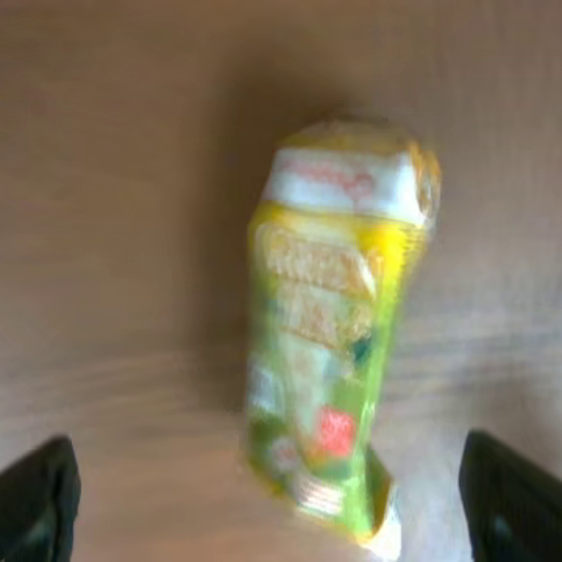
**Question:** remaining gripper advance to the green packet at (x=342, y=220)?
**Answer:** Still 6.2 centimeters.

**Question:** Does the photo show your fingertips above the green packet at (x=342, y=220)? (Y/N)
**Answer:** N.

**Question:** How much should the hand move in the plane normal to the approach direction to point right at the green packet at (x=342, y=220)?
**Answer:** The gripper should go 2.0 centimeters right and 2.6 centimeters up.

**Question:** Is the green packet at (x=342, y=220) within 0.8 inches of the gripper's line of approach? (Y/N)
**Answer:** N.

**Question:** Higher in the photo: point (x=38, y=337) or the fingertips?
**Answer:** Point (x=38, y=337) is higher in the photo.

